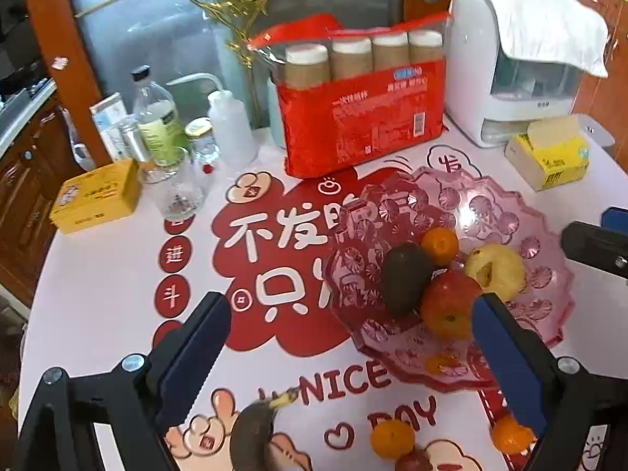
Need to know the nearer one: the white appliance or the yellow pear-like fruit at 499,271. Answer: The yellow pear-like fruit
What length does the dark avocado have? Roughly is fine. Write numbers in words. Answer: Three inches
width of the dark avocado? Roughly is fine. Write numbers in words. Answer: Two inches
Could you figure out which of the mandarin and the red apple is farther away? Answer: The mandarin
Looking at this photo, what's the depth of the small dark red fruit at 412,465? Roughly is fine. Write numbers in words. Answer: Eight inches
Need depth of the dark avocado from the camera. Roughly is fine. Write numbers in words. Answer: Thirteen inches
